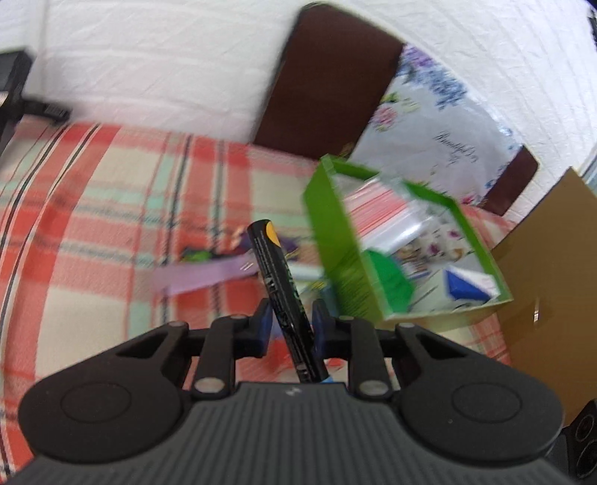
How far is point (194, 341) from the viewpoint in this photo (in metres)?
0.09

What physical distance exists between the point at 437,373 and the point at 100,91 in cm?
47.0

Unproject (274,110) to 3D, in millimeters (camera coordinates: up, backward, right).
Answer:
(195, -383, -24)

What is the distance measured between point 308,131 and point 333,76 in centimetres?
10.0

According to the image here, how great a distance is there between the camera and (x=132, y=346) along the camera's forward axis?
0.07 meters

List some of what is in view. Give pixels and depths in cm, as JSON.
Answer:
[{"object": "purple strip", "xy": [202, 274], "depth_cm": 23.1}, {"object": "green box", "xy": [336, 239], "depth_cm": 27.8}]

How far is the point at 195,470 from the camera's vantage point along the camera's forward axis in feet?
0.11

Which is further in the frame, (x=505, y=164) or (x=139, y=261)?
(x=505, y=164)

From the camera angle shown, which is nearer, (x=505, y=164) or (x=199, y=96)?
(x=199, y=96)

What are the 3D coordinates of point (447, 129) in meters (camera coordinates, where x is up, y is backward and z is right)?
(0.218, -0.450, 0.307)

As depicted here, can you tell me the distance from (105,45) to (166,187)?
9.45 inches

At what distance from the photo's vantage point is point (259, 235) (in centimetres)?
14.0

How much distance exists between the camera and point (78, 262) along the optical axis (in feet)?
0.63

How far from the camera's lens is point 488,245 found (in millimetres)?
530

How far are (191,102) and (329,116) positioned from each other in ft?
0.70

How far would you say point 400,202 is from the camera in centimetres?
31.6

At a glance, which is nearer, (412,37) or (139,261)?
(139,261)

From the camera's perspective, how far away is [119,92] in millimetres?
307
